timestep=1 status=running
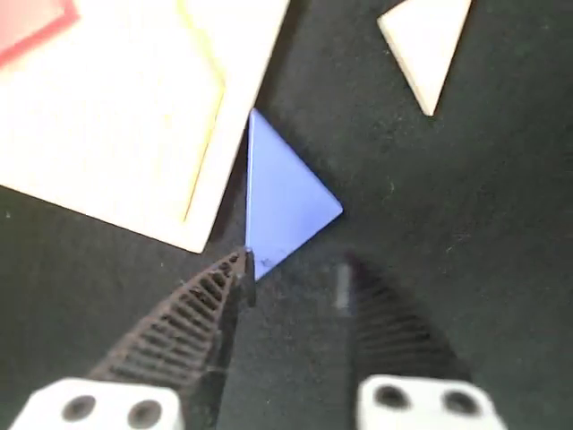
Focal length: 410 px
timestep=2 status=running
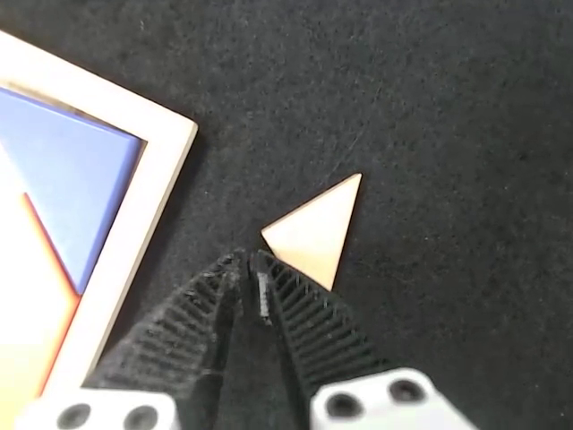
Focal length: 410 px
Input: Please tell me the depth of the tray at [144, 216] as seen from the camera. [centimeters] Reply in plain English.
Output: Depth: 12.4 centimeters.
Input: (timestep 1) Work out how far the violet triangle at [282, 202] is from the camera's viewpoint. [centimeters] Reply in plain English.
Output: 15.0 centimeters or so.
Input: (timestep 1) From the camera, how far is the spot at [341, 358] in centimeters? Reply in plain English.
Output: It's roughly 17.6 centimeters from the lens.
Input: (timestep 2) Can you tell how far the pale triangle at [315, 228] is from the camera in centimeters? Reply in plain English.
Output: 12.9 centimeters or so.
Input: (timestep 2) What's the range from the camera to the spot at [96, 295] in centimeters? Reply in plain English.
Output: Looks like 12.6 centimeters.
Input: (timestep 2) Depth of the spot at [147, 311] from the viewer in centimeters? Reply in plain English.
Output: It's 13.1 centimeters away.
